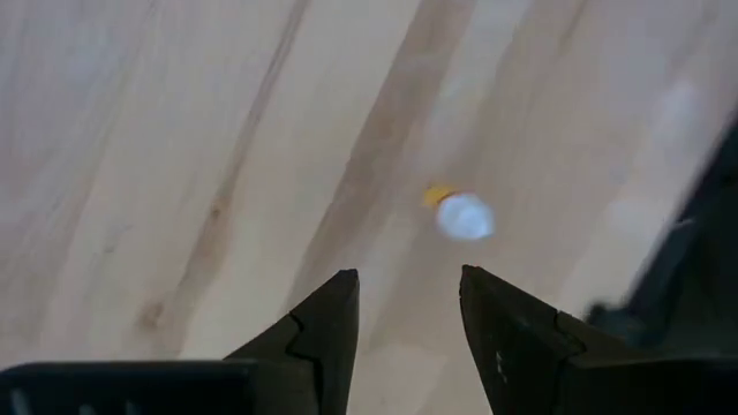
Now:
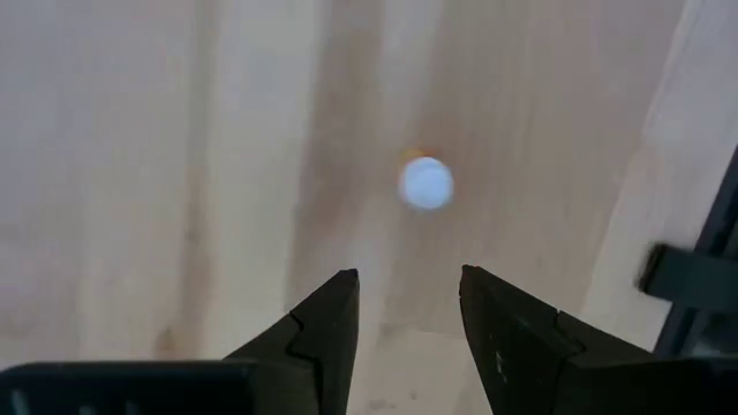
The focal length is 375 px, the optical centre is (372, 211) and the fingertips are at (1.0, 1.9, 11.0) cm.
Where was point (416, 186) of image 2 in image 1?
[460, 222]
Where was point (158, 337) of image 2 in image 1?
[147, 310]
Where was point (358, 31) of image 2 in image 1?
[423, 71]
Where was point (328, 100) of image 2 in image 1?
[380, 123]
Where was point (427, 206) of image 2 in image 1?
[463, 237]
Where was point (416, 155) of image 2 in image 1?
[455, 190]
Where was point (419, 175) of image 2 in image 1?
[462, 212]
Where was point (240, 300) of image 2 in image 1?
[247, 283]
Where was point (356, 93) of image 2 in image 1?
[407, 124]
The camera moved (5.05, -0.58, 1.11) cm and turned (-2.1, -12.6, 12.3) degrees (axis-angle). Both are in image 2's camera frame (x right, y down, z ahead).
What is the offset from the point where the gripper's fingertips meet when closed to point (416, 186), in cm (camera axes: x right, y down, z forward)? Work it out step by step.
Same point in image 1: (460, 222)
Lens distortion: small
Without the rotation = (460, 222) rotated by (2.1, 12.6, -12.3) degrees = (552, 179)
Parallax in x = 552 - 416 = 136 px
Pixels from centre = 552 - 372 = 180 px
Depth = (focal length · move right - pixels from centre · move ahead) / parallax = (375 · 5.05 - 180 · 1.11) / 136 = (1893.75 - 199.8) / 136 = 1693.95 / 136 = 12.5 cm
Right of the camera = (x - centre x) · depth / focal length = (416 - 372) · 12.5 / 375 = 1.5 cm
Down from the camera = (y - centre y) · depth / focal length = (186 - 211) · 12.5 / 375 = -0.8 cm
From the fingertips = (right, down, depth) - fingertips = (1.5, -0.8, 12.5) - (1.0, 1.9, 11.0) = (0.5, -2.7, 1.5) cm
Between the fingers? no
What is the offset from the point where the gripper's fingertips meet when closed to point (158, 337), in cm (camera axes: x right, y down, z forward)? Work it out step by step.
Same point in image 1: (147, 310)
Lens distortion: small
Without the rotation = (147, 310) rotated by (2.1, 12.6, -12.3) degrees = (270, 320)
Parallax in x = 270 - 158 = 112 px
Pixels from centre = 270 - 372 = -102 px
Depth = (focal length · move right - pixels from centre · move ahead) / parallax = (375 · 5.05 - (-102) · 1.11) / 112 = (1893.75 - (-113.22)) / 112 = 2006.97 / 112 = 17.9 cm
Right of the camera = (x - centre x) · depth / focal length = (158 - 372) · 17.9 / 375 = -10.2 cm
Down from the camera = (y - centre y) · depth / focal length = (337 - 211) · 17.9 / 375 = 6.0 cm
From the fingertips = (right, down, depth) - fingertips = (-10.2, 6.0, 17.9) - (1.0, 1.9, 11.0) = (-11.2, 4.1, 6.9) cm
Between the fingers? no
